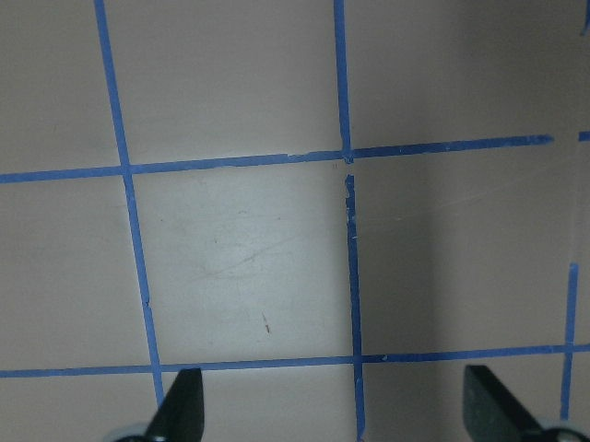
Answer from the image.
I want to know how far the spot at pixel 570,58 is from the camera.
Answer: roughly 16.6 in
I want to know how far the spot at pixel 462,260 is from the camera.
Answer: roughly 18.4 in
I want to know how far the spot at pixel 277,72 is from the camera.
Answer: roughly 17.1 in
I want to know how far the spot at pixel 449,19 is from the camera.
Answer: roughly 16.4 in
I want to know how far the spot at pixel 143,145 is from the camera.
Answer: roughly 17.9 in
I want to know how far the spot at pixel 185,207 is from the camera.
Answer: roughly 18.4 in
